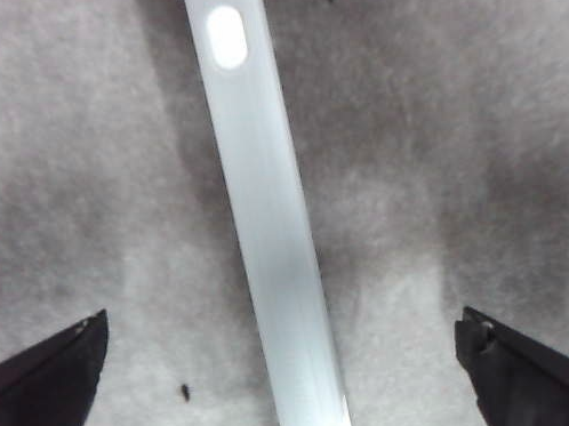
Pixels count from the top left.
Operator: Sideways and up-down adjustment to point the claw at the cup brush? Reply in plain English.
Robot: 4 mm to the left and 22 mm up, then it's aligned.
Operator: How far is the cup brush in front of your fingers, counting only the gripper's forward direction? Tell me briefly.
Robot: It's 8 mm.
